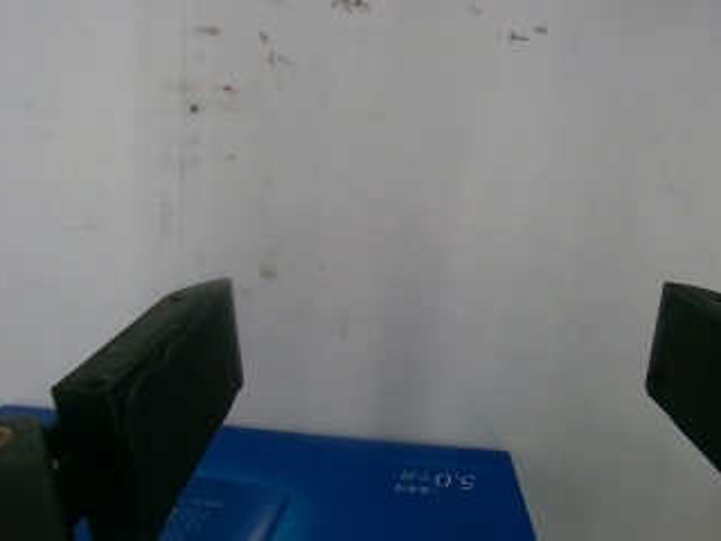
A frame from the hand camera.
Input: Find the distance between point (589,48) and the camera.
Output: From where the picture was taken, point (589,48) is about 190 mm away.
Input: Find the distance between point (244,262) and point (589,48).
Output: The distance separating point (244,262) and point (589,48) is roughly 170 mm.
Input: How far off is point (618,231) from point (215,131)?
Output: Point (618,231) lies at a distance from point (215,131) of about 178 mm.
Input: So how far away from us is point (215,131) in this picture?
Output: As far as I can tell, point (215,131) is 214 mm from the camera.
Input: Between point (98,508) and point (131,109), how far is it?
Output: In the real scene, point (131,109) and point (98,508) are separated by 191 mm, point to point.
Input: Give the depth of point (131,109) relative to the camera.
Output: The depth of point (131,109) is 216 mm.
